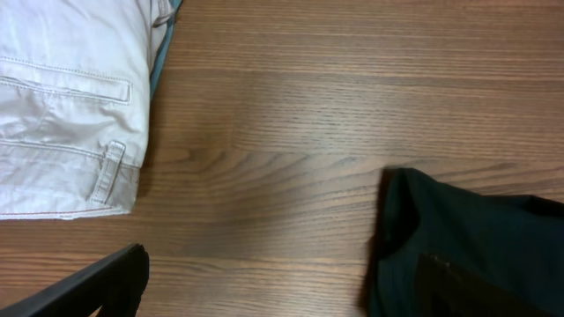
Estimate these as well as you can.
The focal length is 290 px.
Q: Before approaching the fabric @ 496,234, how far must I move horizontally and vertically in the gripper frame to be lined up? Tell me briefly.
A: Shift 249 millimeters to the right and 151 millimeters down.
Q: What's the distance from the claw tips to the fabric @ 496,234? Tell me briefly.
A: Distance from the fingertips to the fabric @ 496,234: 346 millimeters.
